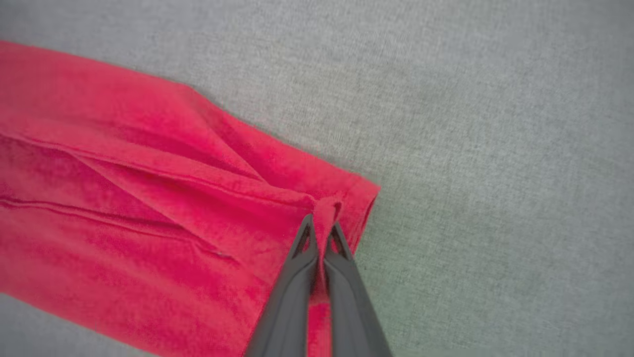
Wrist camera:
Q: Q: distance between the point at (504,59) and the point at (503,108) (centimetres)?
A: 3.6
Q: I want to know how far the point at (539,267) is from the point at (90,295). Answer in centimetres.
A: 27.1
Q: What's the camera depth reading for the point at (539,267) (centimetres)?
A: 13.9
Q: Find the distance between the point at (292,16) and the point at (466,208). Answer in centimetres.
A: 16.7
